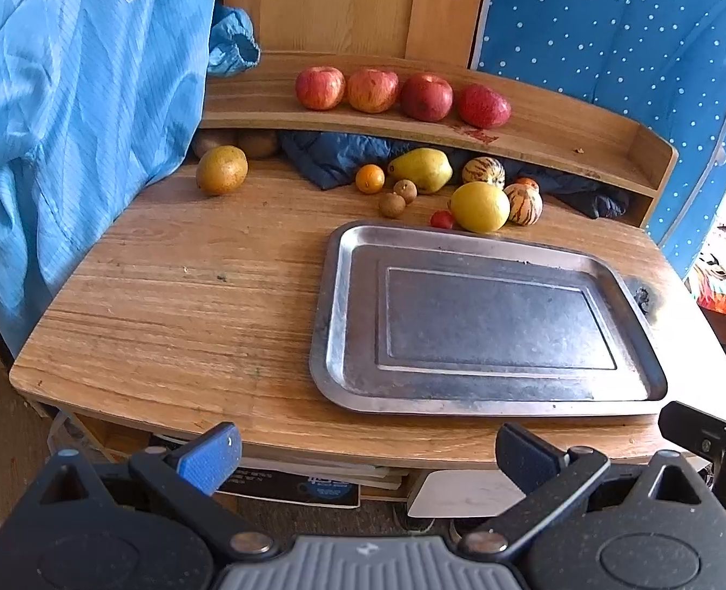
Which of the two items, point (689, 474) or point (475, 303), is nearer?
point (689, 474)

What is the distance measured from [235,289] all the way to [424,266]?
168 mm

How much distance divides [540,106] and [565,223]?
0.598ft

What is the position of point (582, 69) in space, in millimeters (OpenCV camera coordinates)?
(310, -332, 445)

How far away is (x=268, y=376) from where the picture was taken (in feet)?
0.86

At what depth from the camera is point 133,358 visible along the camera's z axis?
0.845 feet

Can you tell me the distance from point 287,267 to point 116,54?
0.965 feet

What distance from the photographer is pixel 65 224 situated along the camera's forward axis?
1.075 ft

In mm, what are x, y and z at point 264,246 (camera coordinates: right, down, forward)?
(-91, -46, 363)

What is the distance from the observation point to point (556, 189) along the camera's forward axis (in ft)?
1.63

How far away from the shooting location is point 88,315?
280 millimetres

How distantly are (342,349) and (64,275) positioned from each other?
315 mm

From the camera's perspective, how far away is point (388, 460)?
230 mm

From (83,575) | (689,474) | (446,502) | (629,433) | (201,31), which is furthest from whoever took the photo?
(201,31)

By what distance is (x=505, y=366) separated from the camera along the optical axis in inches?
11.35

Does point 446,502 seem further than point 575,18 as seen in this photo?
No

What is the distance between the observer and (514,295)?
0.35m

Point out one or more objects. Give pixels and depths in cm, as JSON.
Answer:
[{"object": "dark blue cloth", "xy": [333, 158], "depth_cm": 44.8}, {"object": "empty metal tray", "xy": [344, 290], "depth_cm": 32.3}, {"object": "yellow lemon", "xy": [480, 206], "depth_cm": 38.5}, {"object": "small red fruit", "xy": [441, 220], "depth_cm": 39.9}, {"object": "yellow-green fruit", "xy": [422, 171], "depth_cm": 43.0}]
